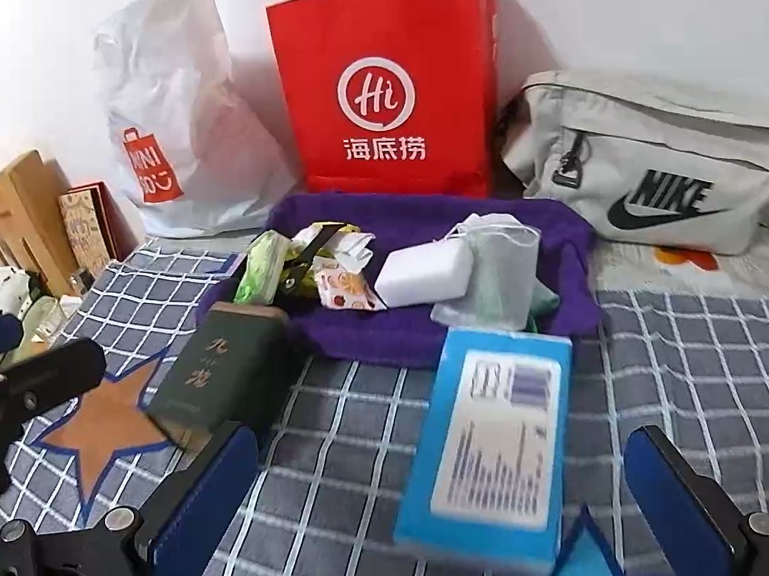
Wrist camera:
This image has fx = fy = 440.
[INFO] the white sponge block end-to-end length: 9.2 cm
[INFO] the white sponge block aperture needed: 5.4 cm
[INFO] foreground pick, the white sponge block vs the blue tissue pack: the blue tissue pack
